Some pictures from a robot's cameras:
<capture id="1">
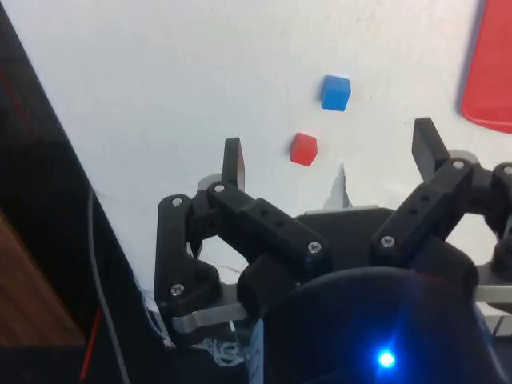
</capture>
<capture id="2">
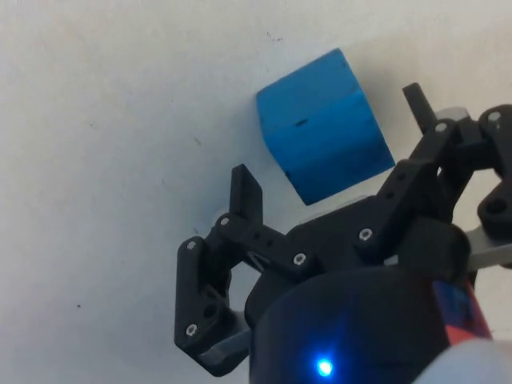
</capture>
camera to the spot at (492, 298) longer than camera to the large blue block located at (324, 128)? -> Yes.
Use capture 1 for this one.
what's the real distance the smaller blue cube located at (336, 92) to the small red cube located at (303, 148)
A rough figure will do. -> Measured point to point, the smaller blue cube located at (336, 92) and the small red cube located at (303, 148) are 9 centimetres apart.
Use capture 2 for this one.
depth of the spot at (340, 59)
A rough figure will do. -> The distance between the camera and the spot at (340, 59) comes out to 24 centimetres.
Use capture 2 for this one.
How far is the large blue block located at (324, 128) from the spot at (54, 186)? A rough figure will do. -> The spot at (54, 186) lies at a distance from the large blue block located at (324, 128) of about 17 centimetres.
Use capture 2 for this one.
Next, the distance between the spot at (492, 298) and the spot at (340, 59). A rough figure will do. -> The straight-line distance between the spot at (492, 298) and the spot at (340, 59) is 26 centimetres.
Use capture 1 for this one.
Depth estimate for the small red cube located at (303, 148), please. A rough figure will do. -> The depth of the small red cube located at (303, 148) is 64 centimetres.
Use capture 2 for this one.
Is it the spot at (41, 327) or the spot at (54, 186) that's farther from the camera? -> Of the spot at (41, 327) and the spot at (54, 186), the camera is farther from the spot at (41, 327).
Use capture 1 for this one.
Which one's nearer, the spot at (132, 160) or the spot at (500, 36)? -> Between the spot at (132, 160) and the spot at (500, 36), the one more in the foreground is the spot at (500, 36).
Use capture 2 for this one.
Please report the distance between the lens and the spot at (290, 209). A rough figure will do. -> From where the picture was taken, the spot at (290, 209) is about 32 centimetres away.
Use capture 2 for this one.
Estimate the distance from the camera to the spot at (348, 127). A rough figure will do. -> The estimated depth of the spot at (348, 127) from the camera is 22 centimetres.
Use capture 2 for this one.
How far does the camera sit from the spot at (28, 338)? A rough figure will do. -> The spot at (28, 338) has a depth from the camera of 38 centimetres.
